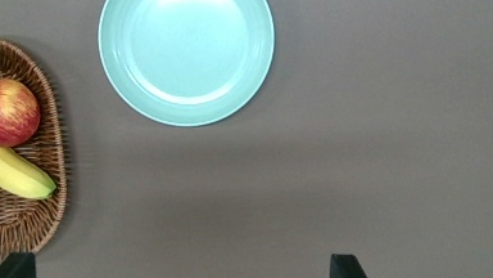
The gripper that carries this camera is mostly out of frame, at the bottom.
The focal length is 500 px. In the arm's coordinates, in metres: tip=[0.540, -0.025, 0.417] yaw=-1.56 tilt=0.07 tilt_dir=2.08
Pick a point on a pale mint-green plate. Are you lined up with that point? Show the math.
Pale mint-green plate: at (188, 28)
Spot straight below the gripper: (228, 87)
Offset right in the image ≈ -0.045 m
Offset up in the image ≈ 0.067 m
Image right, in the arm's axes = (cos(yaw), sin(yaw)) = (cos(-1.56), sin(-1.56)) = (0.011, -1.000)
Image up, in the arm's axes = (-sin(yaw), cos(yaw)) = (1.000, 0.011)
Move = offset right × image right + offset up × image up = -0.045 × (0.011, -1.000) + 0.067 × (1.000, 0.011) = (0.067, 0.046) m
Target = tip + move = (0.540, -0.025) + (0.067, 0.046) = (0.607, 0.021) m
Distance to move = √(0.067² + 0.046²) = 0.081 m
Lined up (within 0.02 m)? 0.081 ≥ 0.02, so no
